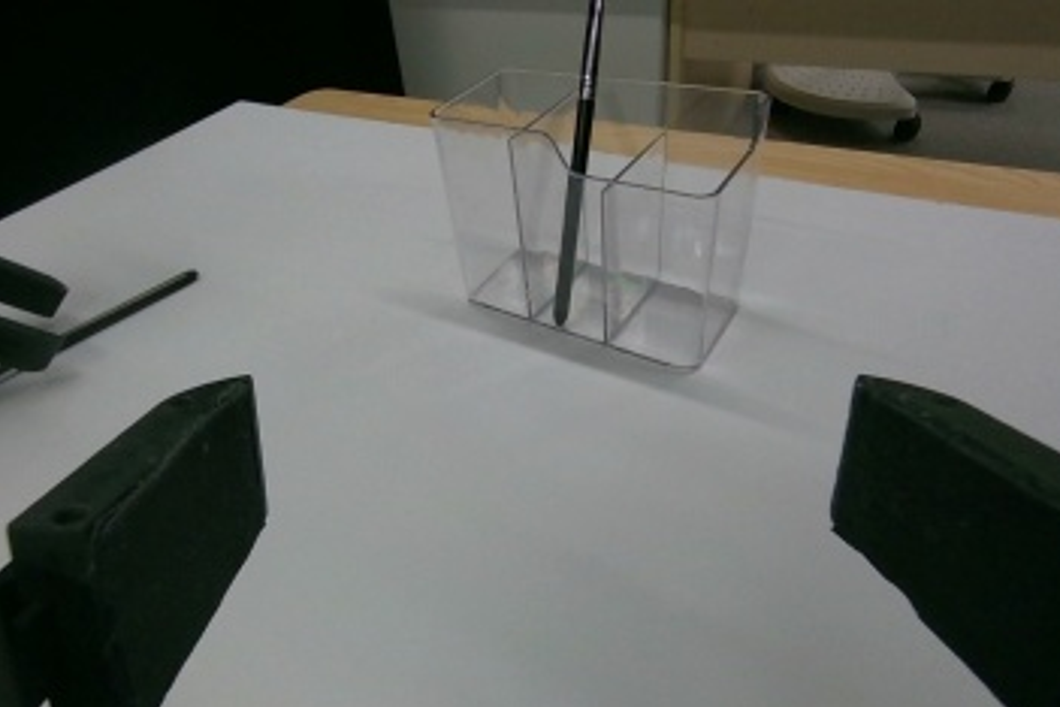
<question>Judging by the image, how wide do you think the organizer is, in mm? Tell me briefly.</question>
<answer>It's about 133 mm across.</answer>
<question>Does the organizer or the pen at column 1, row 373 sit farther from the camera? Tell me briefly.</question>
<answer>The farther one is the pen.</answer>
